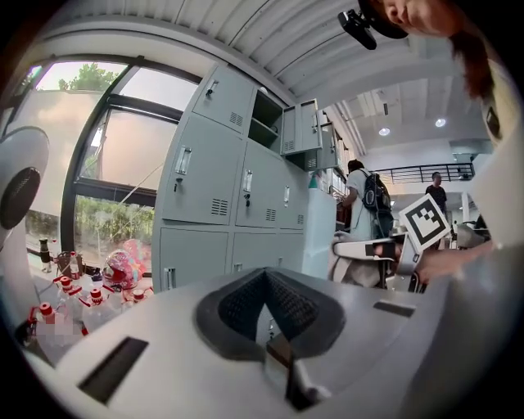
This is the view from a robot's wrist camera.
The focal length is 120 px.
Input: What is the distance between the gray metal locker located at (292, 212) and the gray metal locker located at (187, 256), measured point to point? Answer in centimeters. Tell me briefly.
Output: About 64.1 cm apart.
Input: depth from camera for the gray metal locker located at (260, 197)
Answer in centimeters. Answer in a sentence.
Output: It's about 63.1 cm away.
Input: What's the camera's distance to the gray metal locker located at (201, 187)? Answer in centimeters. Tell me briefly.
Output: Estimated at 43.7 cm.
